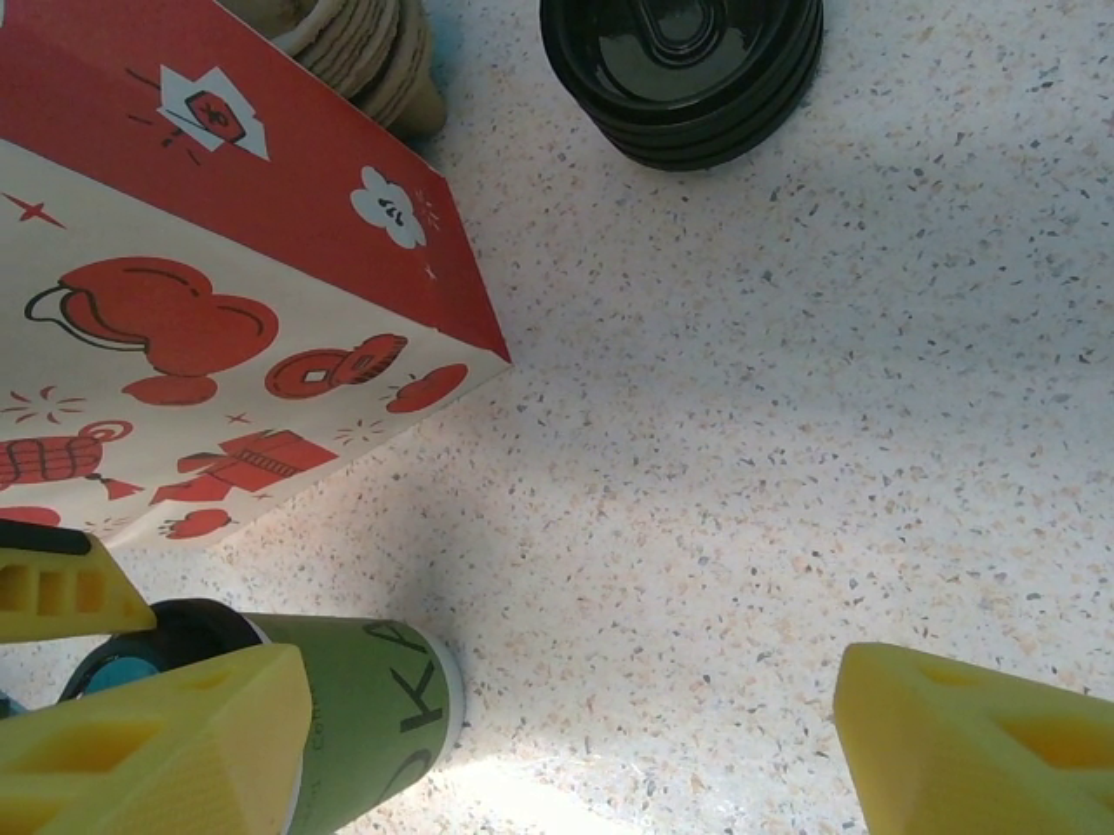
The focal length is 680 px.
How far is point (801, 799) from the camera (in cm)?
21.3
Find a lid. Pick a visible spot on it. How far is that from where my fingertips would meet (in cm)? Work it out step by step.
Where the fingertips would meet: pixel (569, 677), depth ≈ 9.3 cm
Lid: pixel (651, 61), depth ≈ 24.0 cm
Forward = object depth - fingertip depth = 24.0 - 9.3 = 14.7 cm
Right of the fingertips ≈ 3.1 cm
Down from the fingertips ≈ -16.3 cm
Straight-line distance = sqrt(forward^2 + right^2 + down^2) = sqrt(14.7^2 + 3.1^2 + (-16.3)^2) = 22.2 cm
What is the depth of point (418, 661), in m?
0.255
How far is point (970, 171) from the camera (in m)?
0.223
